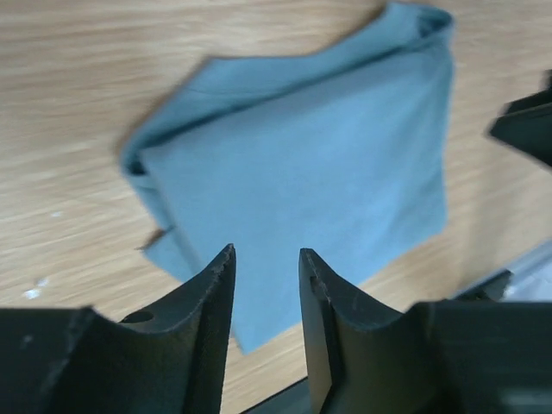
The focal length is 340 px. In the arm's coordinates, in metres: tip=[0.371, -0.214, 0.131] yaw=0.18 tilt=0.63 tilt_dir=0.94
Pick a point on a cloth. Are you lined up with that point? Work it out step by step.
Cloth: pixel (274, 157)
Where the gripper would land, going straight down: (204, 182)
Gap right in the image ≈ 0.052 m
Gap up in the image ≈ 0.010 m
Image right, in the arm's axes = (cos(yaw), sin(yaw)) = (cos(0.18), sin(0.18)) = (0.984, 0.179)
Image up, in the arm's axes = (-sin(yaw), cos(yaw)) = (-0.179, 0.984)
Move = gap right × image right + gap up × image up = 0.052 × (0.984, 0.179) + 0.010 × (-0.179, 0.984) = (0.049, 0.019) m
Target = tip + move = (0.371, -0.214) + (0.049, 0.019) = (0.420, -0.195) m
Distance to move = √(0.049² + 0.019²) = 0.053 m
Lined up (within 0.02 m)? 0.053 ≥ 0.02, so no
